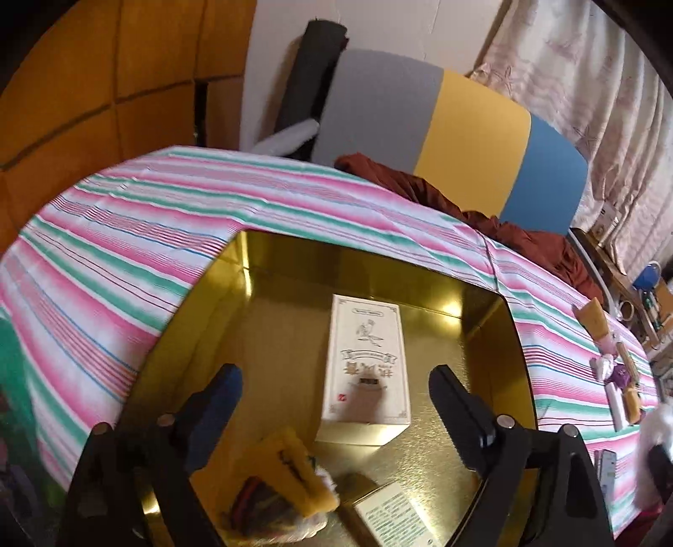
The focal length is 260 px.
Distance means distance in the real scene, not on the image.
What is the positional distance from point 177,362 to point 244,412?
6.3 cm

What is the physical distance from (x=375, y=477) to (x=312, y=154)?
97.4 cm

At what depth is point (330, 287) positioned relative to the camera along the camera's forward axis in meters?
0.26

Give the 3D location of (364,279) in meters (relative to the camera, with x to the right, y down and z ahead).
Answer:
(0.030, -0.015, 0.249)

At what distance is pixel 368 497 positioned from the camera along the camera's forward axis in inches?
4.33

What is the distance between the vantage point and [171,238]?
271 millimetres

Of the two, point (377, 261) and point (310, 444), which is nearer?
point (310, 444)

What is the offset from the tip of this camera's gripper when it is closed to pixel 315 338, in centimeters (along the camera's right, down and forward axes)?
(-1.6, 0.3, 9.0)

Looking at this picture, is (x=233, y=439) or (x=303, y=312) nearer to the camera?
(x=233, y=439)

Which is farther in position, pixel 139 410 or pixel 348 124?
pixel 348 124

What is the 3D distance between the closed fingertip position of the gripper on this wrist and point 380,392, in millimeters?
36

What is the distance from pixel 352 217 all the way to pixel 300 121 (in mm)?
788

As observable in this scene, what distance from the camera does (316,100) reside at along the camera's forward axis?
80.0 cm

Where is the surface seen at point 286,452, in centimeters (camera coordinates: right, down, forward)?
(-2.5, 8.4, 11.7)

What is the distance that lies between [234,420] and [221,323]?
8.6 centimetres

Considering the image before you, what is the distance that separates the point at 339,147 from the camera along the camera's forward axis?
82.8cm

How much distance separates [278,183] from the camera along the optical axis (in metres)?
0.39

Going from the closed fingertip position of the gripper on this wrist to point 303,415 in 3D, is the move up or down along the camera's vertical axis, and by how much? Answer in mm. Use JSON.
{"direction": "down", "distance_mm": 55}

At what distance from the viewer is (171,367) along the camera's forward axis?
154mm

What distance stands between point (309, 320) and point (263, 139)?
50.53 inches

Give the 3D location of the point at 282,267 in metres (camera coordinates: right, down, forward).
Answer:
(-0.052, -0.026, 0.253)

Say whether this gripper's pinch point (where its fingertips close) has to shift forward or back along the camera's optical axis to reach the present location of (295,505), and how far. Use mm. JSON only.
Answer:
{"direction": "back", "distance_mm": 39}

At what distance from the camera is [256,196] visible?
355 millimetres

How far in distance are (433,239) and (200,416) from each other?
1.190 feet

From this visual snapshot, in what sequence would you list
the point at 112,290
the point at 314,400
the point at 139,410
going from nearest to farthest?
the point at 139,410, the point at 314,400, the point at 112,290

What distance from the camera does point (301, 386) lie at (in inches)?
7.48

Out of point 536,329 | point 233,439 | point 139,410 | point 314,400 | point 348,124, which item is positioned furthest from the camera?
point 348,124
